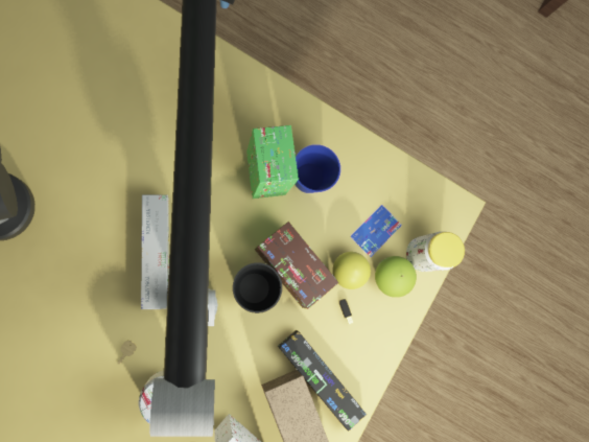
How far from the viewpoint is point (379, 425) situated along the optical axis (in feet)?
6.50

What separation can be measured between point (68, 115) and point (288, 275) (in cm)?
48.1

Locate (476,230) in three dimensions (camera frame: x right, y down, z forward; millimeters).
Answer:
(599, 31, 2094)

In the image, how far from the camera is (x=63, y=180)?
3.635 ft

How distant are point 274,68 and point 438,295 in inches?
35.59

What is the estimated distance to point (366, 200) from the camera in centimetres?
117.6

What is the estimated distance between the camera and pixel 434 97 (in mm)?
2126

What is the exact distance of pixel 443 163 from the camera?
82.84 inches

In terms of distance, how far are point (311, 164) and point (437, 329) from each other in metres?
1.07

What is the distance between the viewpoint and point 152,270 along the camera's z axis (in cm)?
107.3

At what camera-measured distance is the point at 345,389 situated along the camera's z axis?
1096 millimetres

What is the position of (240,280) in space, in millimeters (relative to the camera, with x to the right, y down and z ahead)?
(-94, 104, 1114)

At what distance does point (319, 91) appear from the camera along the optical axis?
207.5 cm

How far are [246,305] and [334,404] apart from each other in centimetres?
22.6
